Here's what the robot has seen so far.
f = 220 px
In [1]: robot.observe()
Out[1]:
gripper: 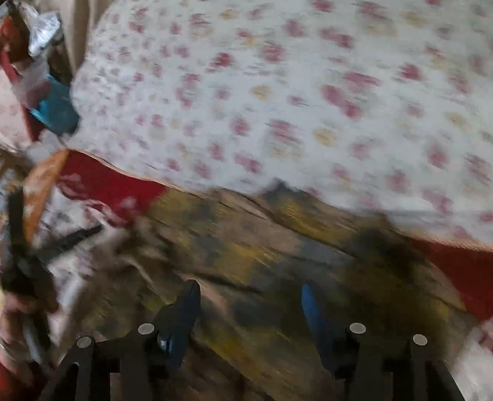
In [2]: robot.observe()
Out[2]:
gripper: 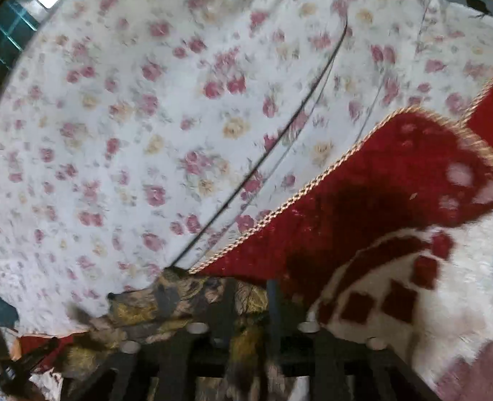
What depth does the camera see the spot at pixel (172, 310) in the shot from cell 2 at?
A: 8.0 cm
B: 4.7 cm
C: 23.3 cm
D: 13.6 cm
C
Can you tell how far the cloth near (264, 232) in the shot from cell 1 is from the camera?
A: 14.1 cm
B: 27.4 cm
B
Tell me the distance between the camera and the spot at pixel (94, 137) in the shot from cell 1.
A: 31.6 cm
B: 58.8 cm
B
